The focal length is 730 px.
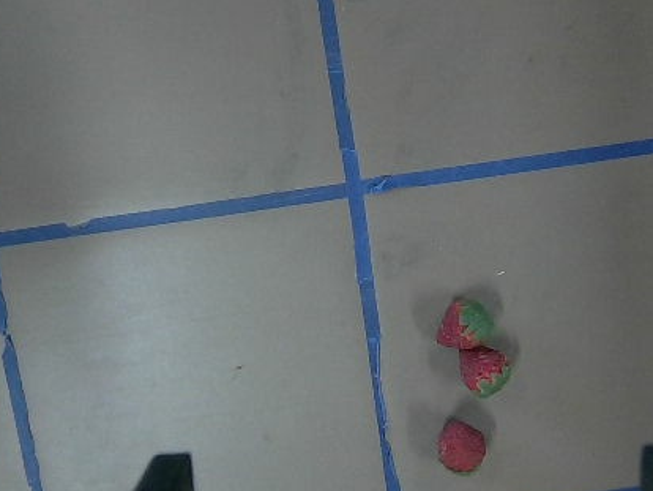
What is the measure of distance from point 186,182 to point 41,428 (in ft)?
0.646

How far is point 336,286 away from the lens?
1.604ft

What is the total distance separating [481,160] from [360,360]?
0.156 metres

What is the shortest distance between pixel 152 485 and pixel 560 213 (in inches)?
15.43

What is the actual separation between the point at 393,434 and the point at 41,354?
243mm

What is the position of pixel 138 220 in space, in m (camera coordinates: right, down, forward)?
(-0.123, -0.017, 0.484)

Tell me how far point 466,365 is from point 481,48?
204 mm

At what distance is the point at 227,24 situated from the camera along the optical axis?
458mm

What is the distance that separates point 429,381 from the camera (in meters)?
0.500

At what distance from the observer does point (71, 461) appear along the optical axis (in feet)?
1.695

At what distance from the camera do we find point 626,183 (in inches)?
18.47

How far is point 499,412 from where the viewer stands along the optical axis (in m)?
0.503

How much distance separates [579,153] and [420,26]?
0.132 m

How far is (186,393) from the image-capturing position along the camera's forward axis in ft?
1.659

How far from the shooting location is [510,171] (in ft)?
1.543

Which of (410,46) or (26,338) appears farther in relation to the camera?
(26,338)

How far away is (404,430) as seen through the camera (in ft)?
1.665

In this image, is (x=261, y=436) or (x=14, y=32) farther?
(x=261, y=436)

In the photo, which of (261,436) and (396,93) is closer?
(396,93)

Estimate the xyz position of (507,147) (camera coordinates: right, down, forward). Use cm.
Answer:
(11.7, -6.3, 46.7)

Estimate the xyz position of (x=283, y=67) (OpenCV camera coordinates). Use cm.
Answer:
(-2.8, -11.3, 46.2)
